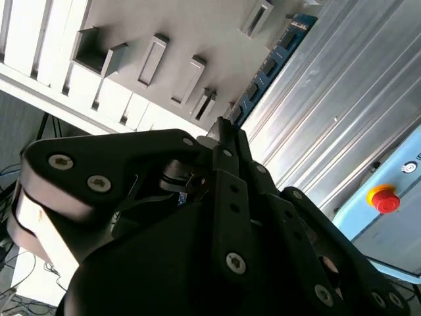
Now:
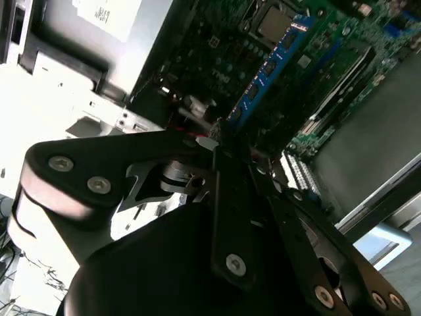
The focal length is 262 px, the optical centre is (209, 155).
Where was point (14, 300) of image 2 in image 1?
[14, 290]
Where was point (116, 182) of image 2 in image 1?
on the gripper
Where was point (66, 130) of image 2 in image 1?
out of view
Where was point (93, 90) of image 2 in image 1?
out of view
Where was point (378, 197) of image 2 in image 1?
out of view
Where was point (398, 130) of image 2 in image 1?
out of view
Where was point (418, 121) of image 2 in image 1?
out of view
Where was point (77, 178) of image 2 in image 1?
on the gripper
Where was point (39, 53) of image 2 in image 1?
out of view
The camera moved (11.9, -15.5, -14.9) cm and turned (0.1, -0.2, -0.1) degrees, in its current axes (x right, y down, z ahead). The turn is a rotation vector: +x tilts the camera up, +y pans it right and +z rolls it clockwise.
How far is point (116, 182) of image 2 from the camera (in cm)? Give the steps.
Match in image 1: it moves with the camera, so can't triangulate
Depth by eye ≈ 8.0 cm
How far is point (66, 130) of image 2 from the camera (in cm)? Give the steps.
Match in image 1: out of view, so can't triangulate
Depth by eye ≈ 36.1 cm
